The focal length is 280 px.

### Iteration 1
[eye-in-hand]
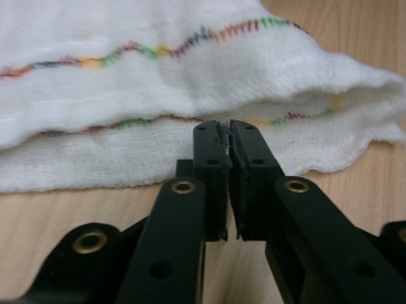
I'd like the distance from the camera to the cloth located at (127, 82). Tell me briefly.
Estimated at 119mm.

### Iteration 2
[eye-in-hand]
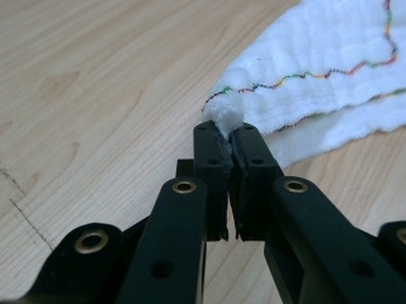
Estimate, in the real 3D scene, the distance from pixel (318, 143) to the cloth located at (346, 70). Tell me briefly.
That's roughly 68mm.
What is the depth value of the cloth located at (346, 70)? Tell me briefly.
The cloth located at (346, 70) sits about 208mm away.
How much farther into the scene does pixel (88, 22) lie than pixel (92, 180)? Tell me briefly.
Estimated 97mm.

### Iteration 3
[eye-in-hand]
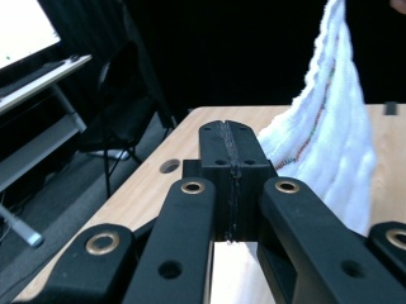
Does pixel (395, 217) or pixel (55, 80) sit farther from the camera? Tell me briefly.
Pixel (55, 80), it's more distant.
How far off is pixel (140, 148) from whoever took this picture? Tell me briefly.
Maybe 2054mm.
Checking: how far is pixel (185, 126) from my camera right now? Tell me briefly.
It's about 750mm away.

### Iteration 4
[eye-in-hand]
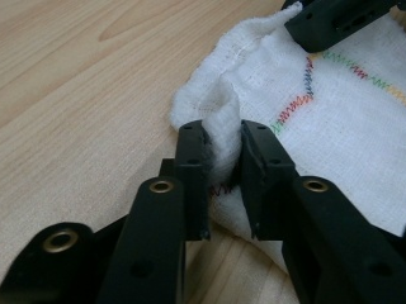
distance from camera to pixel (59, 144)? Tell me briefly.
108mm or so.
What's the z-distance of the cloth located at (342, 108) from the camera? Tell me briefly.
The depth is 118mm.
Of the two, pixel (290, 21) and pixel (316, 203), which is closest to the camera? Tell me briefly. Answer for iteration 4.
Pixel (316, 203) is nearer.
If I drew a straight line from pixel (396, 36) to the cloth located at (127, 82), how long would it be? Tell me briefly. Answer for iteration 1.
The distance is about 155mm.
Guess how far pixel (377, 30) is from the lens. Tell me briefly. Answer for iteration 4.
About 138mm.
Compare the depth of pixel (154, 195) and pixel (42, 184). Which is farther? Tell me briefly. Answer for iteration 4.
The farther one is pixel (42, 184).
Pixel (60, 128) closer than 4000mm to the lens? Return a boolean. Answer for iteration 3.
true
